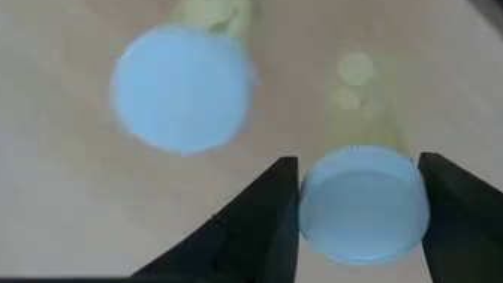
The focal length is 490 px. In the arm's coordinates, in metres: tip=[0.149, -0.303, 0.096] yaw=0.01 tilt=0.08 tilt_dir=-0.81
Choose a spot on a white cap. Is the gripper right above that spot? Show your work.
White cap: pixel (366, 211)
Going straight down, the gripper lands at: (351, 177)
Error right in the picture ≈ 0.000 m
Error up in the picture ≈ 0.003 m
Picture right, in the arm's axes = (cos(yaw), sin(yaw)) = (cos(0.01), sin(0.01)) = (1.000, 0.010)
Picture up, in the arm's axes = (-sin(yaw), cos(yaw)) = (-0.010, 1.000)
Move = error right * picture right + error up * picture up = 0.000 * (1.000, 0.010) + 0.003 * (-0.010, 1.000) = (0.000, 0.003) m
Target = tip + move = (0.149, -0.303) + (0.000, 0.003) = (0.149, -0.300) m
Length of the move = sqrt(0.000^2 + 0.003^2) = 0.003 m
Lined up (within 0.02 m)? 0.003 < 0.02, so yes
